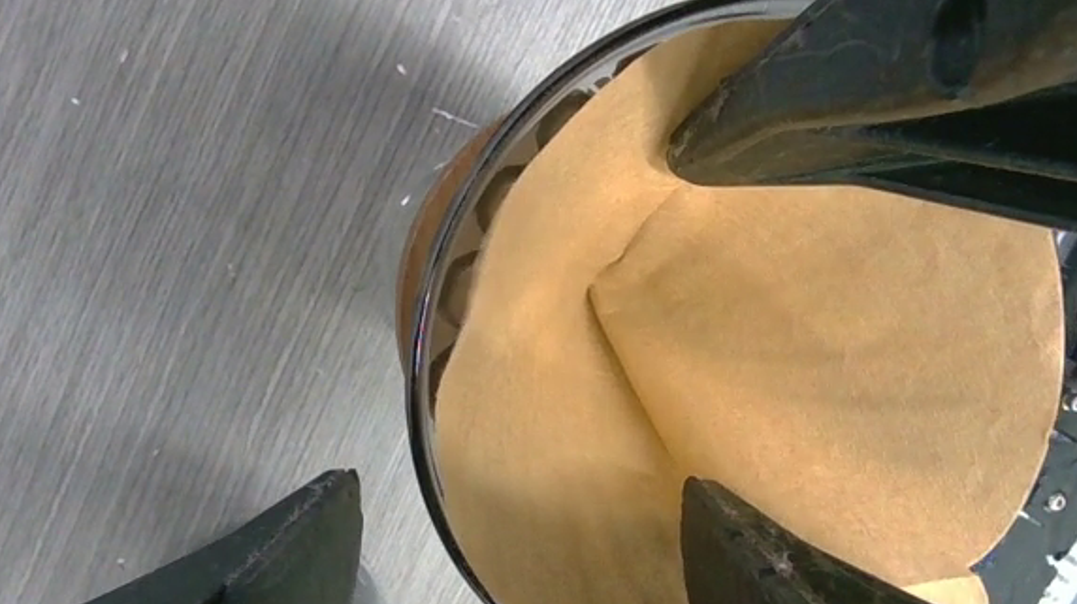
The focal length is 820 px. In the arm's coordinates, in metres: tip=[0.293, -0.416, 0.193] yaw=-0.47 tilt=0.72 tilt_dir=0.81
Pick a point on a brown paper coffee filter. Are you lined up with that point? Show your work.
Brown paper coffee filter: at (778, 341)
Where the gripper would land if it went straight down: (517, 486)
Offset right in the image ≈ 0.046 m
Offset up in the image ≈ 0.027 m
Image right, in the arm's axes = (cos(yaw), sin(yaw)) = (cos(-0.47), sin(-0.47)) = (0.892, -0.453)
Image up, in the arm's axes = (-sin(yaw), cos(yaw)) = (0.453, 0.892)
Move = offset right × image right + offset up × image up = 0.046 × (0.892, -0.453) + 0.027 × (0.453, 0.892) = (0.053, 0.003) m
Goal = tip + move = (0.293, -0.416) + (0.053, 0.003) = (0.346, -0.413) m
Distance to move = √(0.053² + 0.003²) = 0.053 m
Lined up (within 0.02 m)? 0.053 ≥ 0.02, so no
